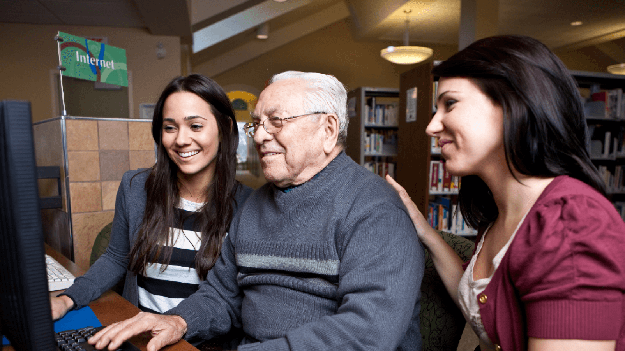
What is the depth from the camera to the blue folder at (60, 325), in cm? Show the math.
Opposite edges: (3, 337), (96, 317)
Physical span parallel to the image plane ≈ 25.9 cm
Span in the image = sqrt((96 - 3)^2 + (337 - 317)^2) = 95 px
Focal length ≈ 390 px
Depth = focal length * physical span / span in the image = 390 * 25.9 / 95 = 106.3 cm
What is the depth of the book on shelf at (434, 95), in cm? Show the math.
Opposite edges: (435, 80), (433, 113)
Physical span parallel to the image plane ≈ 28.8 cm
Span in the image = sqrt((435 - 433)^2 + (113 - 80)^2) = 33 px
Depth = focal length * physical span / span in the image = 390 * 28.8 / 33 = 340.4 cm
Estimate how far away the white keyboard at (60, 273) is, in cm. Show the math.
Opposite edges: (49, 255), (49, 291)
Physical span parallel to the image plane ≈ 11.9 cm
Span in the image = 291 - 255 = 36 px
Depth = focal length * physical span / span in the image = 390 * 11.9 / 36 = 128.9 cm
